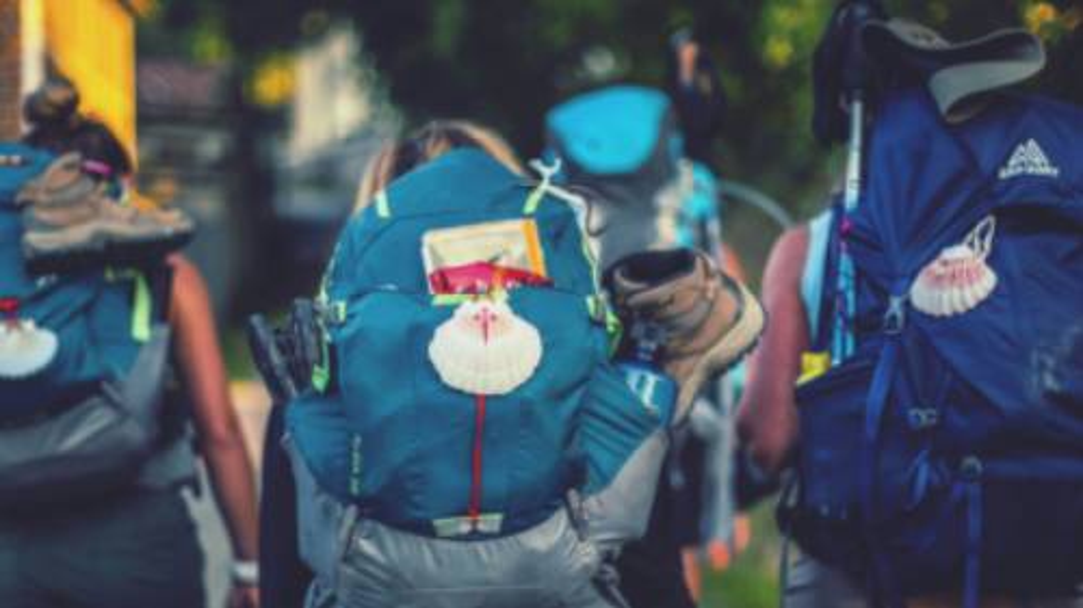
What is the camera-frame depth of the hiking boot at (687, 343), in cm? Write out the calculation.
Edges: (618, 260), (725, 369)
Actual size across the view ≈ 27.6 cm
Apparent size = √((725 − 618)² + (369 − 260)²) = 153 px
Focal length ≈ 3280 px
Depth = focal length × actual size ÷ apparent size = 3280 × 27.6 ÷ 153 = 591.7 cm
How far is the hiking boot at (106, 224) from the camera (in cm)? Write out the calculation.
Edges: (22, 224), (194, 224)
Actual size across the view ≈ 35.9 cm
Apparent size = 194 − 22 = 172 px
Depth = focal length × actual size ÷ apparent size = 3280 × 35.9 ÷ 172 = 684.6 cm
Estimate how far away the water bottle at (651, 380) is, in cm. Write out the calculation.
Edges: (635, 325), (666, 424)
Actual size across the view ≈ 17.8 cm
Apparent size = √((666 − 635)² + (424 − 325)²) = 104 px
Depth = focal length × actual size ÷ apparent size = 3280 × 17.8 ÷ 104 = 561.4 cm
